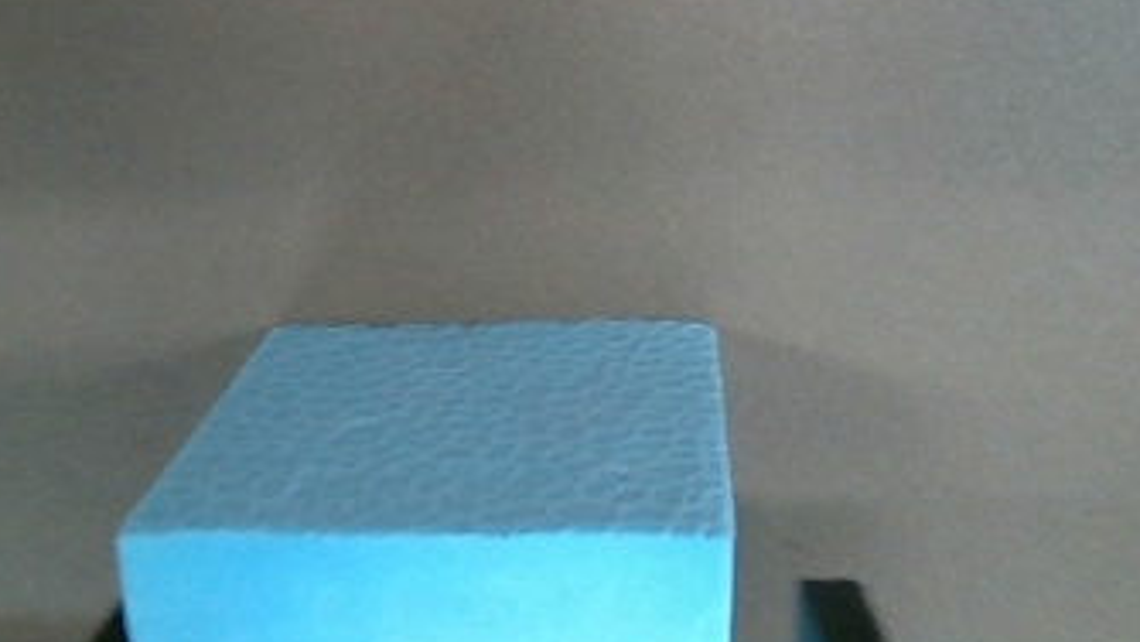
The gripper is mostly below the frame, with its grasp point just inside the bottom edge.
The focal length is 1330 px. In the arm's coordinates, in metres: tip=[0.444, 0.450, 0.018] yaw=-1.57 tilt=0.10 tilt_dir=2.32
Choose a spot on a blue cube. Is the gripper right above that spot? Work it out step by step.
Blue cube: pixel (428, 636)
Where the gripper would land: (494, 629)
Gap right in the image ~ 0.000 m
Gap up in the image ~ 0.023 m
Image right, in the arm's axes = (cos(yaw), sin(yaw)) = (cos(-1.57), sin(-1.57)) = (0.001, -1.000)
Image up, in the arm's axes = (-sin(yaw), cos(yaw)) = (1.000, 0.001)
Move = gap right * image right + gap up * image up = 0.000 * (0.001, -1.000) + 0.023 * (1.000, 0.001) = (0.023, 0.000) m
New position = tip + move = (0.444, 0.450) + (0.023, 0.000) = (0.467, 0.450) m
Distance to move = sqrt(0.023**2 + 0.000**2) = 0.023 m
Lined up (within 0.02 m)? 0.023 >= 0.02, so no
